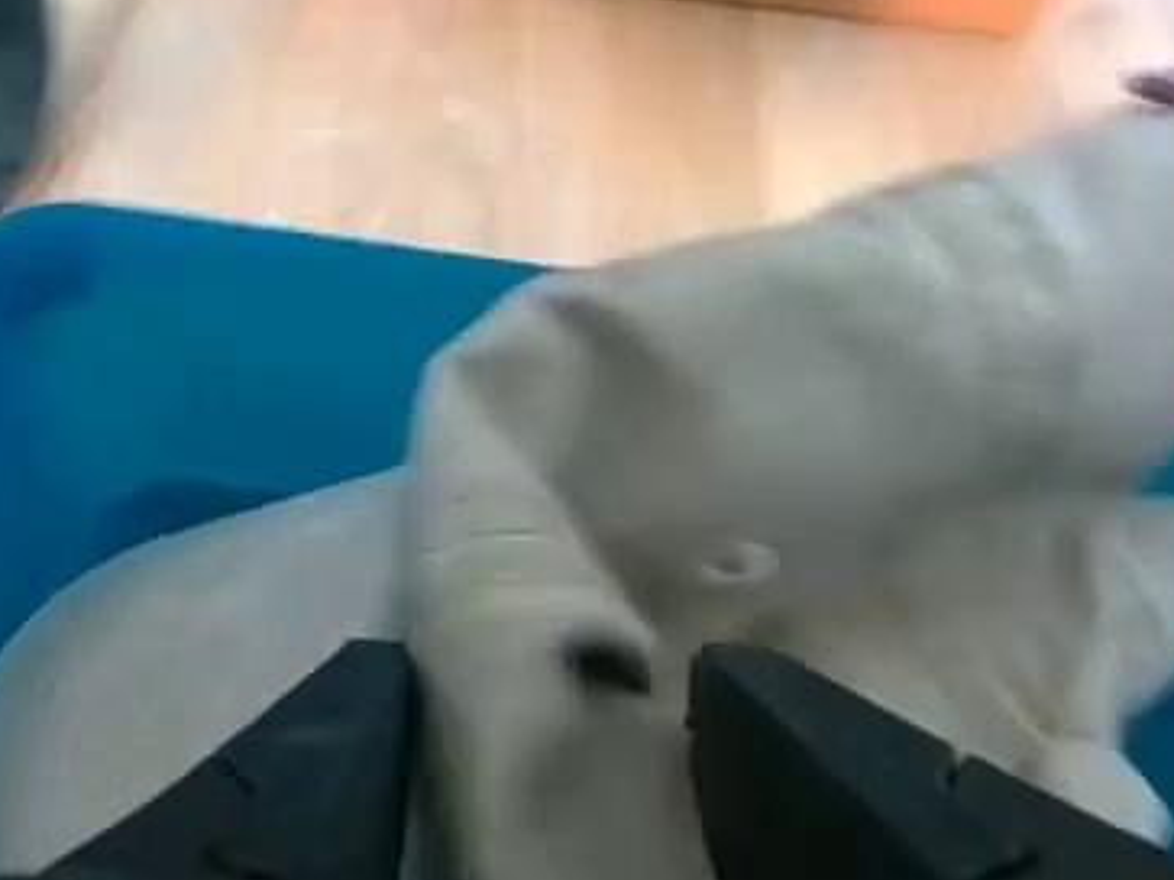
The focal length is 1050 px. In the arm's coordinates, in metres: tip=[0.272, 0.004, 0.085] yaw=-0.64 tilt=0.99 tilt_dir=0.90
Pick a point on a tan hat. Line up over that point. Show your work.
Tan hat: at (538, 596)
Where the gripper would land: (550, 665)
Offset right in the image ~ -0.004 m
Offset up in the image ~ 0.000 m
Image right, in the arm's axes = (cos(yaw), sin(yaw)) = (cos(-0.64), sin(-0.64)) = (0.802, -0.597)
Image up, in the arm's axes = (-sin(yaw), cos(yaw)) = (0.597, 0.802)
Move = offset right * image right + offset up * image up = -0.004 * (0.802, -0.597) + 0.000 * (0.597, 0.802) = (-0.003, 0.002) m
New position = tip + move = (0.272, 0.004) + (-0.003, 0.002) = (0.269, 0.006) m
Distance to move = sqrt((-0.003)**2 + 0.002**2) = 0.004 m
Lined up before the move (within 0.02 m)? 0.004 < 0.02, so yes
